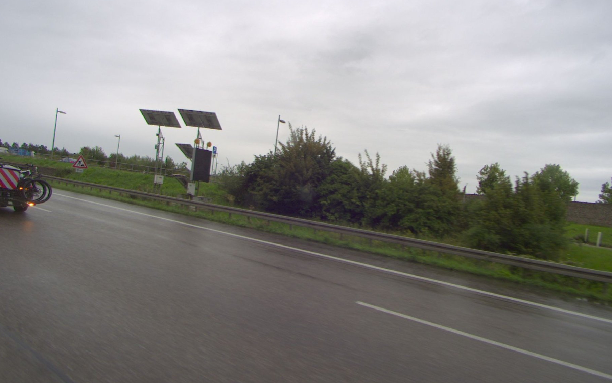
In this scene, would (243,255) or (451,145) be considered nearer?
(243,255)

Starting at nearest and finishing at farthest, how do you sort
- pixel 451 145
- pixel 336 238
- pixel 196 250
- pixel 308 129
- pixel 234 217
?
pixel 196 250 → pixel 336 238 → pixel 234 217 → pixel 451 145 → pixel 308 129

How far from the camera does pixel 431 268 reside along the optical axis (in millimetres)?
11195

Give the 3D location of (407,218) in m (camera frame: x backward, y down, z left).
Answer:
(-16.69, 1.29, -5.13)

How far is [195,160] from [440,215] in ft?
49.3

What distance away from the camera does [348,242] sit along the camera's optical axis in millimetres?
13259

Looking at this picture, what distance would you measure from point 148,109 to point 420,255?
21.2 meters

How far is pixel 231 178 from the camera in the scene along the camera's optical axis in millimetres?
23478

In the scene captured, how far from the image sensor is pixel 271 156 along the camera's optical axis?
22415mm

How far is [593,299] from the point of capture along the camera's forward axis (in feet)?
30.1

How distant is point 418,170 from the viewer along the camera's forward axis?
60.8ft

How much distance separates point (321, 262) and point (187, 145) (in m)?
16.7

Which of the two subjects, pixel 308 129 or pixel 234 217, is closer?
pixel 234 217

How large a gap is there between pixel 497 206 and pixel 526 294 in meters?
6.25

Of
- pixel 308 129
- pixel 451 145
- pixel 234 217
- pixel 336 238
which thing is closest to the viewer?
pixel 336 238

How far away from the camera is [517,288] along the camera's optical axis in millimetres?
10045

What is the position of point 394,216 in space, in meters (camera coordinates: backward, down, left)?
(-18.16, 1.33, -4.84)

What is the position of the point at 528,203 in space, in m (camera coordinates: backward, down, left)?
(-13.38, 0.47, -8.99)

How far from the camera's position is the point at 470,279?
30.9 feet

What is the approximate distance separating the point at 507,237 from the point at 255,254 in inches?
414

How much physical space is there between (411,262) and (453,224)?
6.71 m

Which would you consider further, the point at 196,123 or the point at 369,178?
the point at 196,123

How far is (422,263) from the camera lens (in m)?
11.6
